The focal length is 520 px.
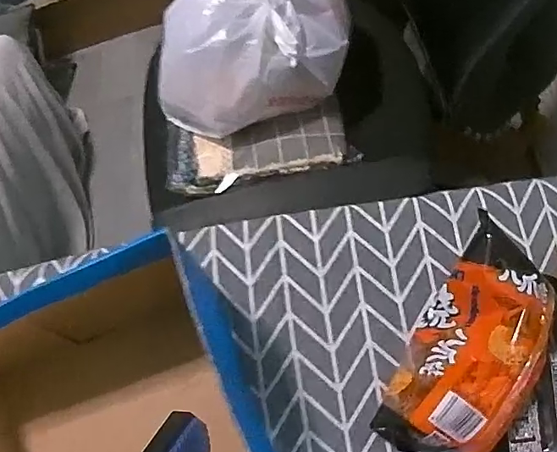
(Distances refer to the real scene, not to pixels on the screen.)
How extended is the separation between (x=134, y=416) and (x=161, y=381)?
35mm

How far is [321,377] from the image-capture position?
14.02 inches

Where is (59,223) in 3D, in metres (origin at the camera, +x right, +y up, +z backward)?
(-0.518, 0.014, -1.149)

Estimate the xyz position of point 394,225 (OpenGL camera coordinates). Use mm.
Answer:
(89, 1, -395)

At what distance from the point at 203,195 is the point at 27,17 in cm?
105.2

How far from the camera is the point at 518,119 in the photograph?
39.09 inches

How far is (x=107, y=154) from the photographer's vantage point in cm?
135.5

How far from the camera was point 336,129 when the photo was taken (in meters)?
0.663

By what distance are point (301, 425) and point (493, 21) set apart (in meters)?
0.368

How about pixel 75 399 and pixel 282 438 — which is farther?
pixel 75 399

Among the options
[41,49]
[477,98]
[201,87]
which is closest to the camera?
[477,98]

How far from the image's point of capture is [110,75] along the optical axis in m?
1.479

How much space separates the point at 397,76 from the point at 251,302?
476mm

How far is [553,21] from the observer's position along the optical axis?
0.484 metres

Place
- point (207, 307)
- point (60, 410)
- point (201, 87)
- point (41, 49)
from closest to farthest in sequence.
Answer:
point (207, 307) → point (60, 410) → point (201, 87) → point (41, 49)

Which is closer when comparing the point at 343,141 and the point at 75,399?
the point at 75,399

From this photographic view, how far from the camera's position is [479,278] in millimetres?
305

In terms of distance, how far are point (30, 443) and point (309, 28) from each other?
21.36 inches

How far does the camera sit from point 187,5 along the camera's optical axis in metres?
0.618

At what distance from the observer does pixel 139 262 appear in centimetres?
30.9

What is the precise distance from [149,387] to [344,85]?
51.5 centimetres

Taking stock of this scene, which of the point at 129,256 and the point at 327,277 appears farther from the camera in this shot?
the point at 327,277

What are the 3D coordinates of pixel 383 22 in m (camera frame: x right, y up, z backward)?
(0.156, 0.330, -0.779)
